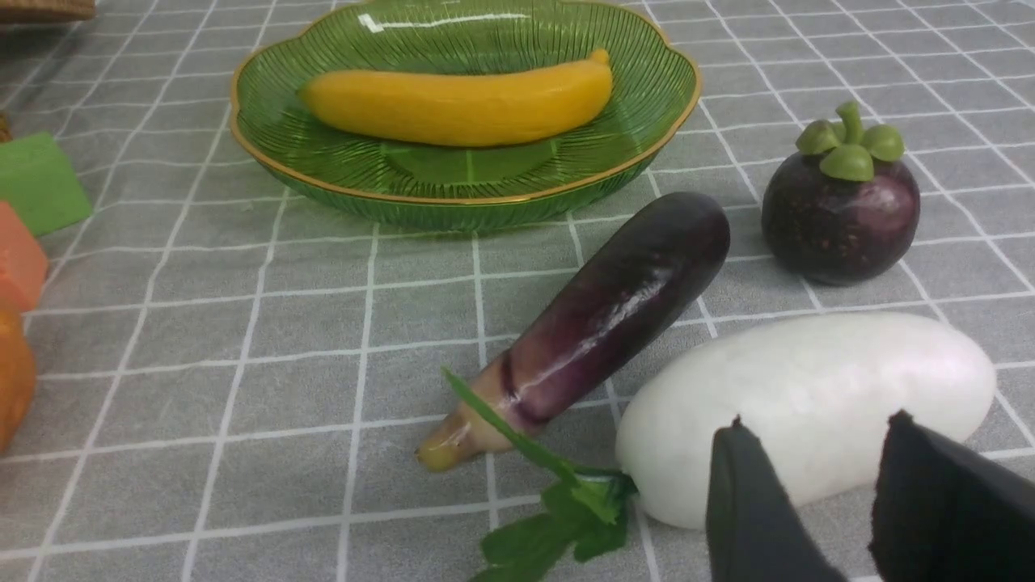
point-to-point distance the white vegetable located at (808, 404)–the mangosteen located at (839, 210) = 116 mm
the mangosteen est. width = 62 mm
the mangosteen observed depth = 297 mm
the white vegetable distance from lens = 212 mm
